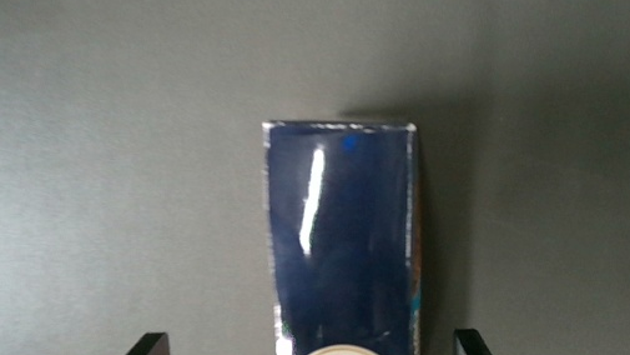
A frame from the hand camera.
am I lined up on the cookie box located at (342,295) to within 0.03 m
[A] No [B] Yes
Answer:
[B] Yes
For this image, determine the depth of the cookie box located at (342,295).
[A] 0.087 m [B] 0.171 m
Answer:
[B] 0.171 m
